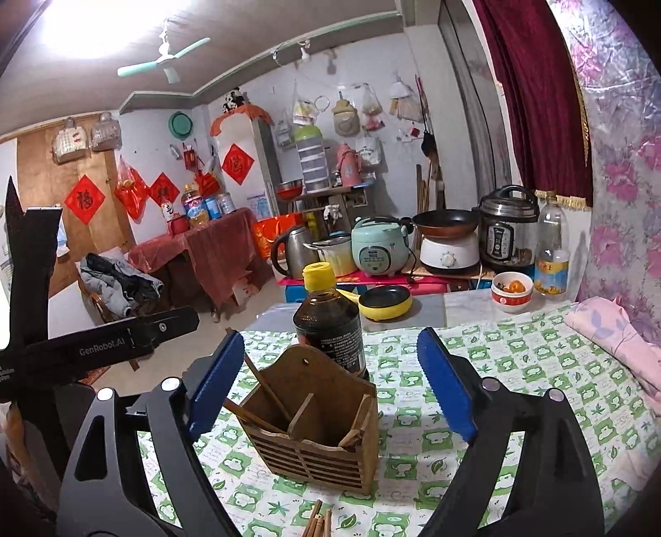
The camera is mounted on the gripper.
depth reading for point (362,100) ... 203 centimetres
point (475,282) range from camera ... 77 centimetres
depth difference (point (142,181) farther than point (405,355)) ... 145 centimetres
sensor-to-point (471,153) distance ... 176 centimetres
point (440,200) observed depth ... 206 centimetres
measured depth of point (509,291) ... 53 centimetres
